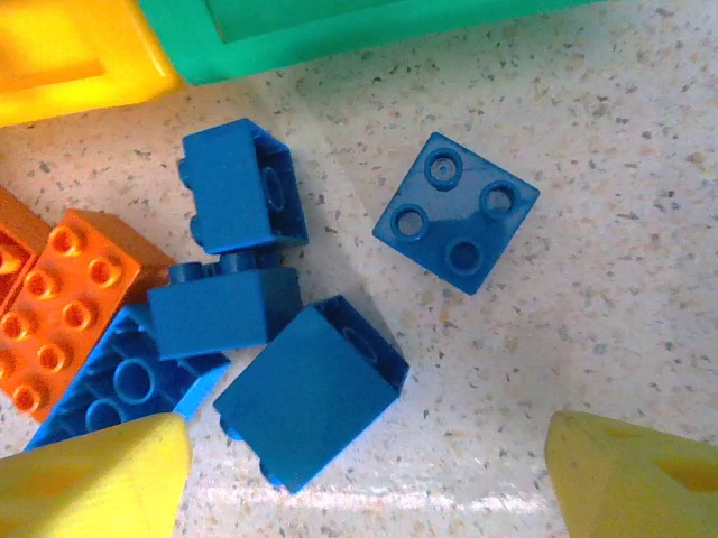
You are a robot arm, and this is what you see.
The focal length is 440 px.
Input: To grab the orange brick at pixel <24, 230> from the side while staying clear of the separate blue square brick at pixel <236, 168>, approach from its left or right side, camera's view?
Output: left
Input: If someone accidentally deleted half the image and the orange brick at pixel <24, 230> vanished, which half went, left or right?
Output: left
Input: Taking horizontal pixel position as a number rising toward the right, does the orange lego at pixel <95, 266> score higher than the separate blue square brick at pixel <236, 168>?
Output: no
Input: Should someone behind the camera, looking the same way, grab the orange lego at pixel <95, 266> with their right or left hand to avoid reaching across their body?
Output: left
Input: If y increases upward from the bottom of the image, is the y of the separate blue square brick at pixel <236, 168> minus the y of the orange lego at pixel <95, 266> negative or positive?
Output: positive
